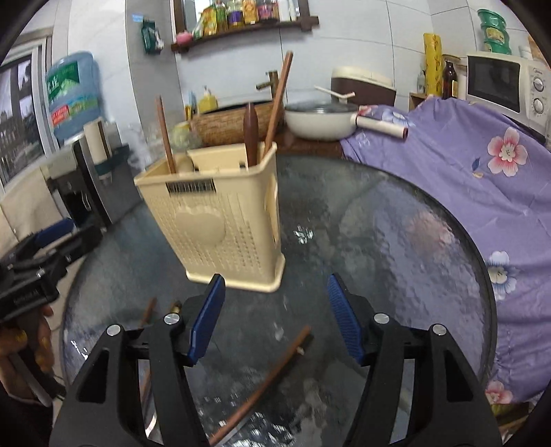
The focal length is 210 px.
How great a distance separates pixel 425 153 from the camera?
1.662 feet

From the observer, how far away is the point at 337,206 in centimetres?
38.2

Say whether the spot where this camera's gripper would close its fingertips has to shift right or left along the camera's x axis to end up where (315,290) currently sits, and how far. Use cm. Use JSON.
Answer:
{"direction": "right", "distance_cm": 4.8}

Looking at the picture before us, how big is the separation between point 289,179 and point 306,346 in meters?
0.379

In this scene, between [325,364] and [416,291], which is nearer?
[325,364]

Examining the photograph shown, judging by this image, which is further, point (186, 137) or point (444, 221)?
point (186, 137)

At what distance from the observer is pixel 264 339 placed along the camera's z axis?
19.9 centimetres

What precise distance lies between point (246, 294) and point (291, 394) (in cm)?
13.4

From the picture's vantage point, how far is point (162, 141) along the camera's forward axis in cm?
76.3

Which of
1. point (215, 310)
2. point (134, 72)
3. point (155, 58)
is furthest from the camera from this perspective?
point (155, 58)

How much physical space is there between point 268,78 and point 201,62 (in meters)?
0.392

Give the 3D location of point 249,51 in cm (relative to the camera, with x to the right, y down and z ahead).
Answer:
(-13.3, -87.6, 82.2)

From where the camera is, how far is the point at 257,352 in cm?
18.8

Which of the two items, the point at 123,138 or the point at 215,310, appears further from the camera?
the point at 123,138

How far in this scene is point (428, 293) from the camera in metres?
0.207

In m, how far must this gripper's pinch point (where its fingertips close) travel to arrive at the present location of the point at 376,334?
0.074

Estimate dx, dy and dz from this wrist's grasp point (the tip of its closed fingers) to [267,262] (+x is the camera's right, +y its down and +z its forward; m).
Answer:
(-0.009, 0.007, 0.095)

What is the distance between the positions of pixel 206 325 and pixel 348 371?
0.535ft

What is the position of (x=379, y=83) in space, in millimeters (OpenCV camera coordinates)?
(441, -587, 678)

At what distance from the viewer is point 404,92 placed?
0.840m

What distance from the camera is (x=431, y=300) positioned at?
0.198m

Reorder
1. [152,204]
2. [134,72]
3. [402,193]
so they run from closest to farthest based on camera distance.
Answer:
[152,204], [402,193], [134,72]

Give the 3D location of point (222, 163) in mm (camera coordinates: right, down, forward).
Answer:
(-60, -66, 228)

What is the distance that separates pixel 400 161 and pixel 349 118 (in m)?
0.222

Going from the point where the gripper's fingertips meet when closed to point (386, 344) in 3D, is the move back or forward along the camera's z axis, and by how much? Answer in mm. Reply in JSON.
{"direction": "back", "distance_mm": 73}

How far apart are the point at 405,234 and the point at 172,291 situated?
36.5 centimetres

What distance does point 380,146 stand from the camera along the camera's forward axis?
60.3 centimetres
